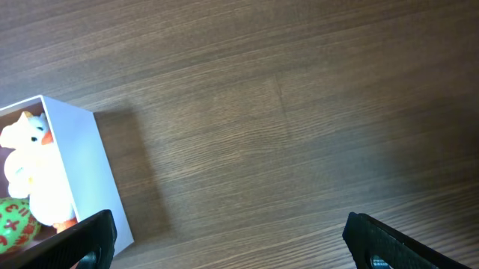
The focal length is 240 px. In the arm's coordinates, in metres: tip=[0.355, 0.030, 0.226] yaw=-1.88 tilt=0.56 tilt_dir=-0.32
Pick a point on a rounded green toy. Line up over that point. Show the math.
Rounded green toy: pixel (20, 225)
Where the gripper would land: (235, 182)
Error right in the picture: about -0.251 m
Error up in the picture: about -0.050 m
Picture right, in the arm's axes = (cos(yaw), sin(yaw)) = (cos(-1.88), sin(-1.88)) = (-0.304, -0.953)
Picture up, in the arm's axes = (-sin(yaw), cos(yaw)) = (0.953, -0.304)
Move = error right * picture right + error up * picture up = -0.251 * (-0.304, -0.953) + (-0.050) * (0.953, -0.304) = (0.029, 0.254) m
New position = tip + move = (0.355, 0.030) + (0.029, 0.254) = (0.384, 0.284) m
Distance to move = sqrt(0.029^2 + 0.254^2) = 0.256 m
Lined up to begin with (within 0.02 m)? 0.256 >= 0.02, so no
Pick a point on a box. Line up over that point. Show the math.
Box: pixel (77, 139)
Where the gripper would land: (235, 182)
Error right in the picture: about -0.186 m
Error up in the picture: about 0.051 m
Picture right, in the arm's axes = (cos(yaw), sin(yaw)) = (cos(-1.88), sin(-1.88)) = (-0.304, -0.953)
Picture up, in the arm's axes = (-sin(yaw), cos(yaw)) = (0.953, -0.304)
Move = error right * picture right + error up * picture up = -0.186 * (-0.304, -0.953) + 0.051 * (0.953, -0.304) = (0.105, 0.162) m
New position = tip + move = (0.355, 0.030) + (0.105, 0.162) = (0.460, 0.192) m
Distance to move = sqrt(0.105^2 + 0.162^2) = 0.193 m
Lined up to begin with (within 0.02 m)? 0.193 >= 0.02, so no
